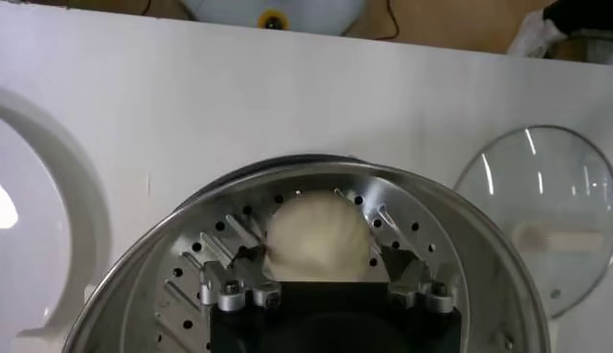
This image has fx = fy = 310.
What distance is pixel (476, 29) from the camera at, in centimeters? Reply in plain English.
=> Pixel (476, 29) appears at a camera distance of 114.3 cm.
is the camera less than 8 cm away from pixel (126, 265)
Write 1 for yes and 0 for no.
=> 0
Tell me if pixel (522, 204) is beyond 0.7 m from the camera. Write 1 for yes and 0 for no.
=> 0
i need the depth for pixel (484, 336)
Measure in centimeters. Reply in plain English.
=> The depth of pixel (484, 336) is 26.4 cm.
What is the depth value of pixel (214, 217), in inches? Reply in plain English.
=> The camera sees pixel (214, 217) at a depth of 9.1 in.
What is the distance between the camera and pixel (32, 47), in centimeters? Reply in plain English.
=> In this image, the depth of pixel (32, 47) is roughly 32.1 cm.
